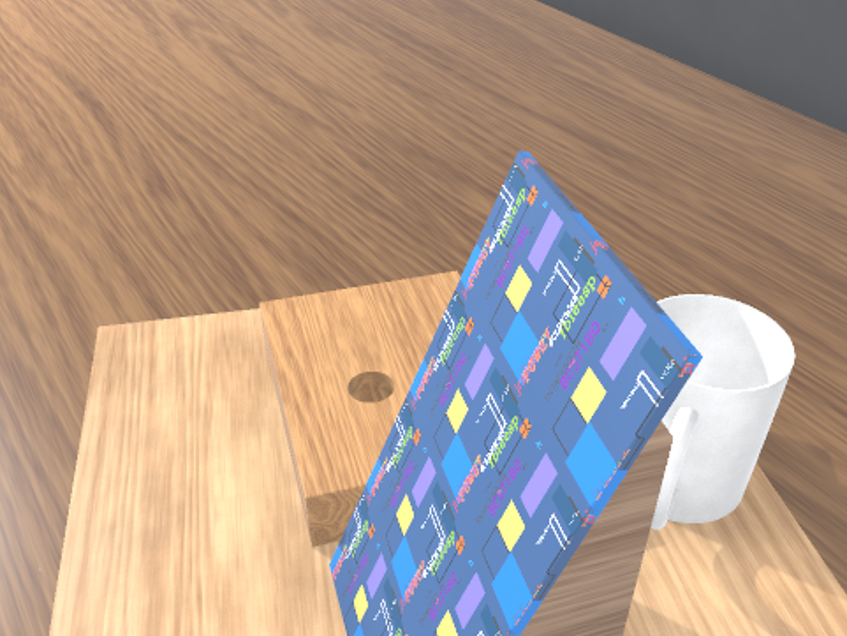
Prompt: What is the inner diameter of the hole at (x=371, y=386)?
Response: About 3 centimeters

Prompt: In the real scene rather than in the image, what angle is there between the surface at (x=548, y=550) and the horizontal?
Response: About 69 degrees

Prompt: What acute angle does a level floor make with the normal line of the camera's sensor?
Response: About 37 degrees

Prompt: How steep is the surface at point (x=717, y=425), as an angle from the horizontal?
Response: About 89 degrees

